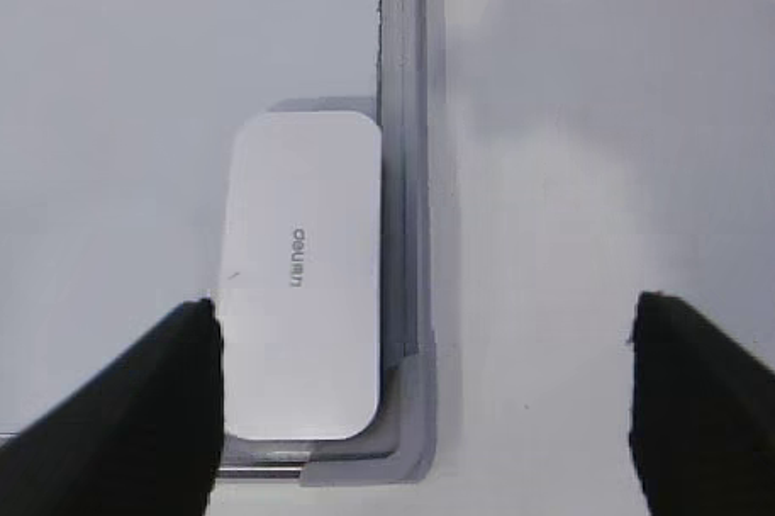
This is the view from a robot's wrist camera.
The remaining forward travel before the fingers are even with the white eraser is 16.5 centimeters.
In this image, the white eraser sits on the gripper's left.
